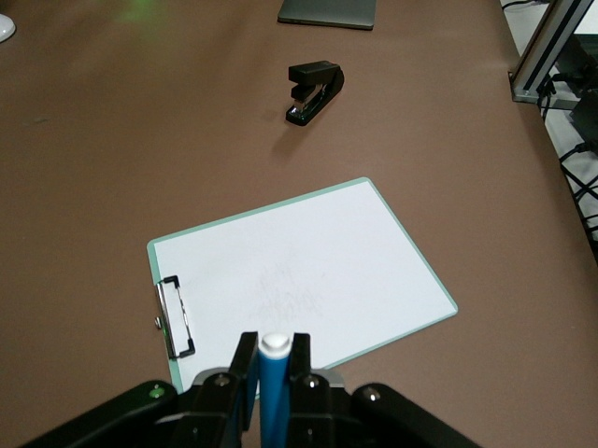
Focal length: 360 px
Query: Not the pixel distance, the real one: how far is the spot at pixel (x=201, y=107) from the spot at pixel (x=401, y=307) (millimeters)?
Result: About 455 mm apart.
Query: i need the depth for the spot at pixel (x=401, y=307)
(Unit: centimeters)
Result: Depth: 40.2 cm.
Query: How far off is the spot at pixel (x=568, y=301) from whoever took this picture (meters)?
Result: About 0.411 m.
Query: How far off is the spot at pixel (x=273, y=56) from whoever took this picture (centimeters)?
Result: Its depth is about 71.1 cm.
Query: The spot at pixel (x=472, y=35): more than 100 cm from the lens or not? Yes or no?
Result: no
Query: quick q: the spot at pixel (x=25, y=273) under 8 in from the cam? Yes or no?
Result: no
